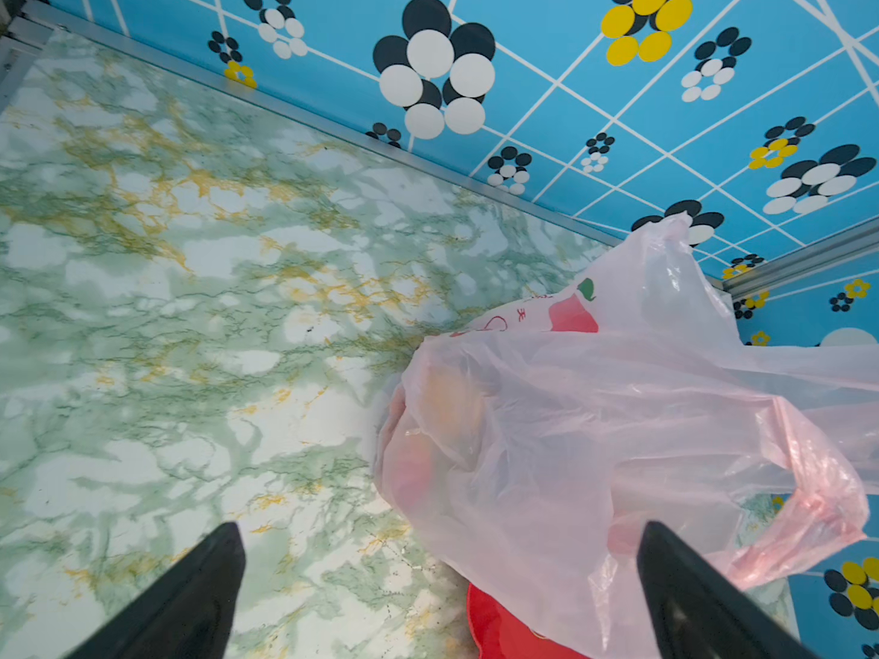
The plastic bag seen at (x=584, y=418), left or right of the fingertips, and how much, in centimetres? No need to be exact.
9 cm right
